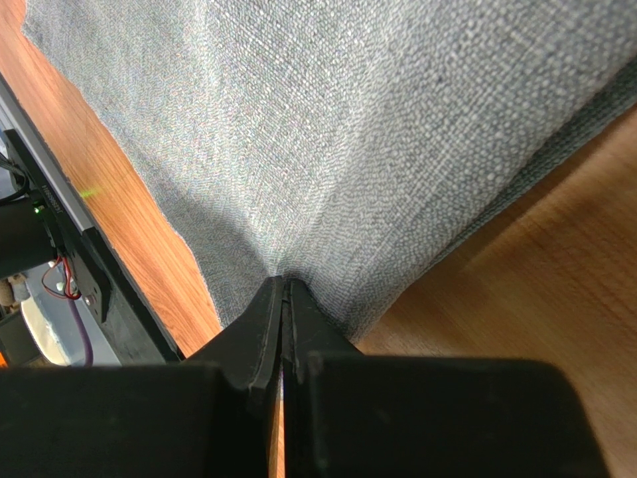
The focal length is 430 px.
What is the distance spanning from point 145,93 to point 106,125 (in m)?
0.052

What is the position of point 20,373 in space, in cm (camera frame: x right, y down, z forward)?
(-2.4, 1.1, 3.2)

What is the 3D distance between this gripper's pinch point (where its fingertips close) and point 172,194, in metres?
0.077

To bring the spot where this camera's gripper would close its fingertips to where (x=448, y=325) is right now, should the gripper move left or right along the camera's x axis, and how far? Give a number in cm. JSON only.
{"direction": "right", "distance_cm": 4.7}

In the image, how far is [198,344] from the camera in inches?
9.82

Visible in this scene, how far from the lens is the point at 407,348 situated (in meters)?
0.128

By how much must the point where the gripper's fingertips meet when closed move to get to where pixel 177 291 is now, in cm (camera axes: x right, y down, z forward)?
(-6.8, 1.4, 9.2)

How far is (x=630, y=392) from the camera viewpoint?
0.089 metres

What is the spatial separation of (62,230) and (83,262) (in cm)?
4.2

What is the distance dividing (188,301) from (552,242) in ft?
0.629

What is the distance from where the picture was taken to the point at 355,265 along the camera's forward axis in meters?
0.123

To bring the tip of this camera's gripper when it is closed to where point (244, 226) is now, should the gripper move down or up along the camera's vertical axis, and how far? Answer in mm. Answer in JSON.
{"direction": "up", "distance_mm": 22}

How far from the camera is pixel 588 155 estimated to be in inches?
3.10

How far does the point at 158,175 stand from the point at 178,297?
0.082m

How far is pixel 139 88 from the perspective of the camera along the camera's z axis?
0.593 ft

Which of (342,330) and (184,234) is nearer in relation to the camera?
(342,330)

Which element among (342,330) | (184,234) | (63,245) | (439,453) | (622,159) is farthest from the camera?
(63,245)

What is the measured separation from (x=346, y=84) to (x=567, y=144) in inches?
1.99

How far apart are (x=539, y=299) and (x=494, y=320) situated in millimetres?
13

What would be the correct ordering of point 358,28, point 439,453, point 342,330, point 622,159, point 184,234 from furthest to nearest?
point 184,234, point 342,330, point 358,28, point 622,159, point 439,453

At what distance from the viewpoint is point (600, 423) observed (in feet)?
0.314

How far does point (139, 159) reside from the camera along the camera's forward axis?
0.654 ft

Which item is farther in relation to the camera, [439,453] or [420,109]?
[420,109]

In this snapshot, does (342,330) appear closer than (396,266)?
No

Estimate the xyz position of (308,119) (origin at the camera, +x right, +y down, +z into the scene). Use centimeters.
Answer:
(-0.3, -3.4, 12.0)

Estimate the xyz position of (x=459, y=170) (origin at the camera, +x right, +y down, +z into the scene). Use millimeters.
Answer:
(30, -15, 93)

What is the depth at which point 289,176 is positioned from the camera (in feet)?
0.439
